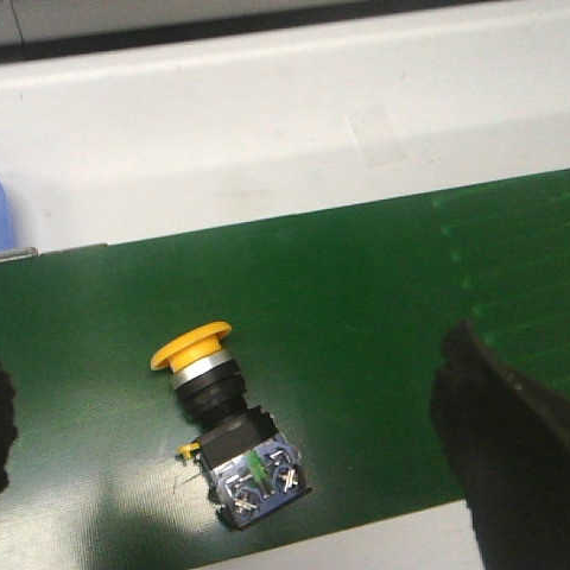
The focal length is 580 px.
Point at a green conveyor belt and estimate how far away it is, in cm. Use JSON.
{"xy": [339, 299], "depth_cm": 28.2}
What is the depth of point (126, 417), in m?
0.253
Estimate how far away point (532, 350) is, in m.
0.281
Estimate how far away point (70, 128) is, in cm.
37.8
